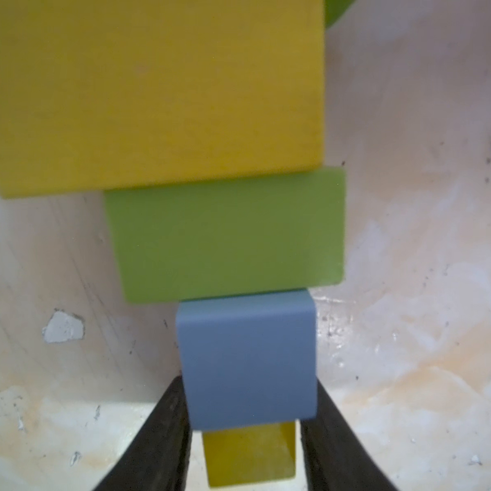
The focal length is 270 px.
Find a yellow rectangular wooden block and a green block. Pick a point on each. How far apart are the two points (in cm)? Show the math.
Yellow rectangular wooden block: pixel (249, 454), depth ≈ 7.5 cm
Green block: pixel (238, 236), depth ≈ 5.7 cm
Offset across the image ≈ 5.6 cm
Depth offset = 7.5 − 5.7 = 1.8 cm
Straight-line distance = √(offset across the image² + depth offset²) = √(5.6² + 1.8²) = 5.9 cm
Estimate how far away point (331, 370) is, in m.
0.100
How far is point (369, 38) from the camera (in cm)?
7.2
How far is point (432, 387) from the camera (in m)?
0.105
